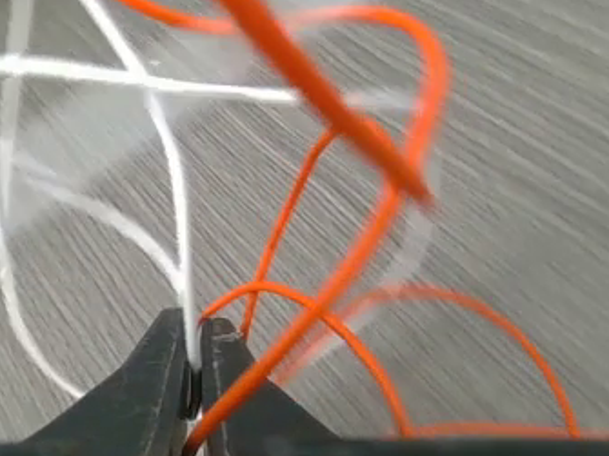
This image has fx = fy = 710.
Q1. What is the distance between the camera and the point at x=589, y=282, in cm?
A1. I'd say 21.6 cm.

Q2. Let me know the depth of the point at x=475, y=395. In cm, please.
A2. 20.7 cm or so.

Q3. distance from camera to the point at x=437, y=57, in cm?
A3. Somewhere near 26.9 cm.

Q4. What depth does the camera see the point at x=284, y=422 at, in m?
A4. About 0.089 m from the camera.

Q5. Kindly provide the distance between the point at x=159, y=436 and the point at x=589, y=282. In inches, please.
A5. Roughly 6.6 in in a straight line.

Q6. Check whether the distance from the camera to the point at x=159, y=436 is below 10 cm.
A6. yes

